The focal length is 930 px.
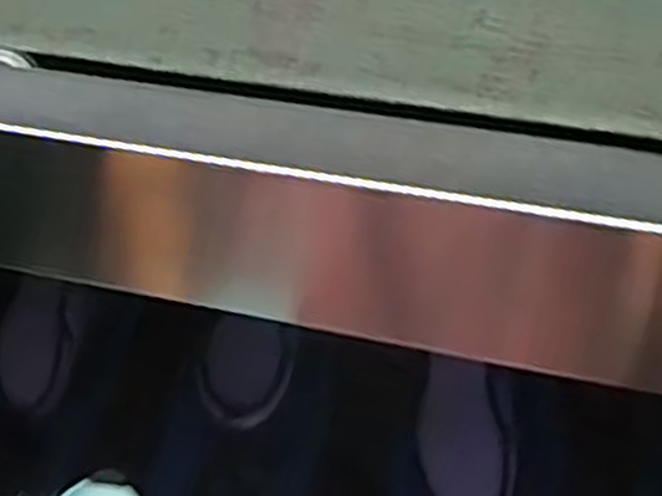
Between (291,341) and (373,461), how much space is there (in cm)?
12.7

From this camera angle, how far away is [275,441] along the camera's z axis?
85.2cm

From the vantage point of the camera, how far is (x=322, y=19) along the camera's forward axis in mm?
445

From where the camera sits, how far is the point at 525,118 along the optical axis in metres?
0.407

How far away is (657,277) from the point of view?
2.220 feet

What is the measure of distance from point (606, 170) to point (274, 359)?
0.464m

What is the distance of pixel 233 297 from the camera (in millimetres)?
790

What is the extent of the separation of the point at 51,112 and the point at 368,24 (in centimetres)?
15.2

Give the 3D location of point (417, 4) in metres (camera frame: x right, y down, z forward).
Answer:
(0.038, -0.114, 0.454)

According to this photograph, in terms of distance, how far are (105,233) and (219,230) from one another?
101 millimetres

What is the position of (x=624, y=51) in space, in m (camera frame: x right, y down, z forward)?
(0.123, -0.085, 0.438)

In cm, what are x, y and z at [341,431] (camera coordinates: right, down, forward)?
(0.6, 16.0, 82.3)

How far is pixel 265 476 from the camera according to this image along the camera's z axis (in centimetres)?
84.2

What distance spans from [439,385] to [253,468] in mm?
183

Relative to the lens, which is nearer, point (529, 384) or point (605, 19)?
point (605, 19)

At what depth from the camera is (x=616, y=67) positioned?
0.431m

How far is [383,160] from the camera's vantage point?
37.1 centimetres

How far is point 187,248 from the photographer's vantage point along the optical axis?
77.9cm

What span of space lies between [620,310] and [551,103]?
0.332 m
